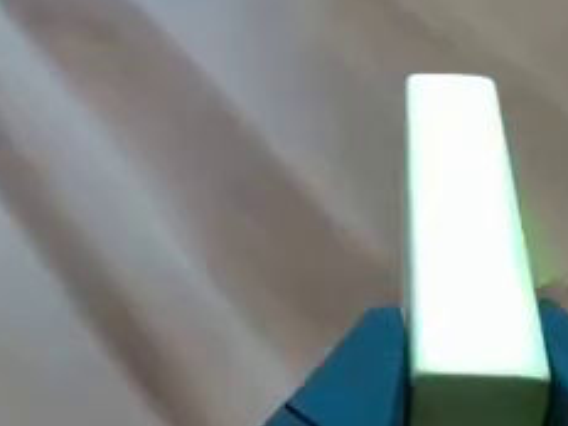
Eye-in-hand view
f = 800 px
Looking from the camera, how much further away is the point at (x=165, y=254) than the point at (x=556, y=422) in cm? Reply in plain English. The additional distance from the camera to the point at (x=165, y=254), beyond the point at (x=556, y=422), is 21.3 cm.
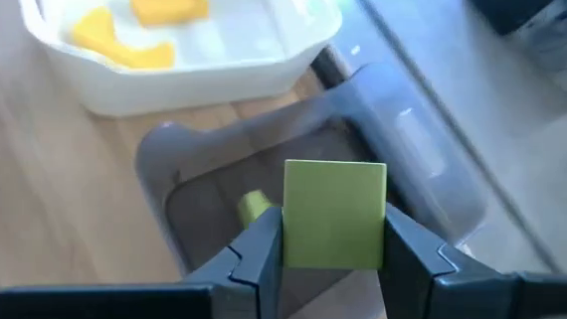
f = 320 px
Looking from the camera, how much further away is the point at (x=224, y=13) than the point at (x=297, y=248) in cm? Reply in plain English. The additional distance from the camera to the point at (x=224, y=13), beyond the point at (x=297, y=248), is 22.1 cm.
